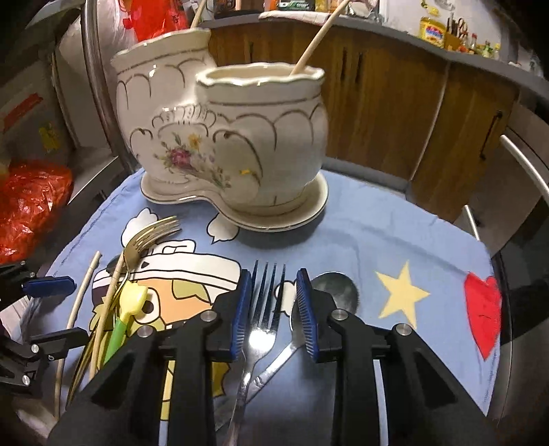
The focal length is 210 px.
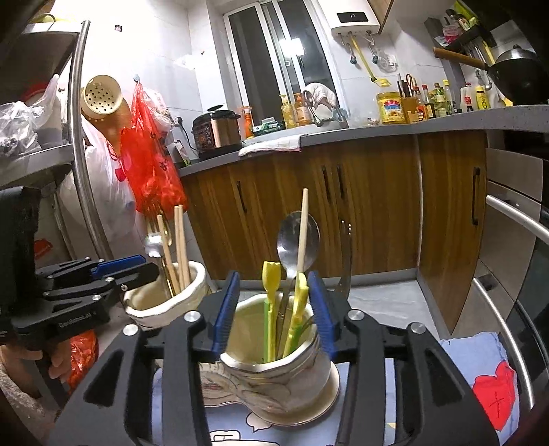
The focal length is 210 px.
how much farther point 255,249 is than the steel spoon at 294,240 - 93.2cm.
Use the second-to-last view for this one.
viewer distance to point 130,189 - 20.6cm.
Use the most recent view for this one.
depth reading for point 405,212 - 82.1cm.
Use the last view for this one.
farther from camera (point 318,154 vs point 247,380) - Point 318,154.
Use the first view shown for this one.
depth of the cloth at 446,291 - 12.6cm.
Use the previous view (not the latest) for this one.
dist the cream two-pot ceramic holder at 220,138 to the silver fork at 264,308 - 10.9cm.
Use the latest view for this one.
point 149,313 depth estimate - 12.2cm.
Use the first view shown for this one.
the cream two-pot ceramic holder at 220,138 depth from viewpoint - 10.6cm.
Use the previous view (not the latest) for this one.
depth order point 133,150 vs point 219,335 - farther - Point 133,150.
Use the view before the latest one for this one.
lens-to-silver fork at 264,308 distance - 13.3cm.
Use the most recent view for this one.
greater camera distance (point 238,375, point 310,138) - Point 310,138.
